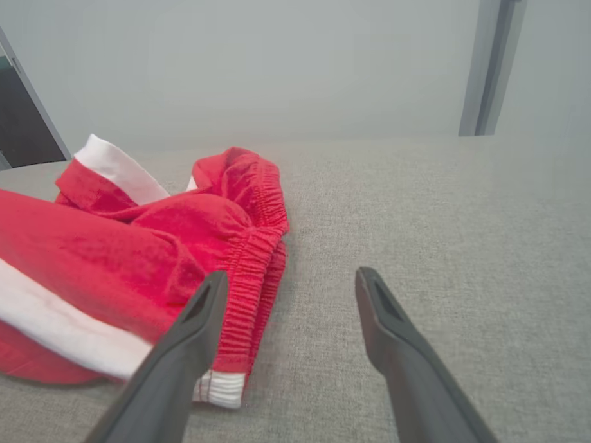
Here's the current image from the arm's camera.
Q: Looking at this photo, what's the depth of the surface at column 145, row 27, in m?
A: 0.628 meters
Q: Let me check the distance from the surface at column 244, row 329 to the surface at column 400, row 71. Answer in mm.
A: 613 millimeters
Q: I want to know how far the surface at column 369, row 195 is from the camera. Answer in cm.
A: 26.2 centimeters
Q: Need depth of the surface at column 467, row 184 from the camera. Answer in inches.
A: 10.4 inches
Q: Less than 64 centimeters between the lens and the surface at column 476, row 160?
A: Yes
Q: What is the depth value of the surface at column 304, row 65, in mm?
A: 627 millimeters
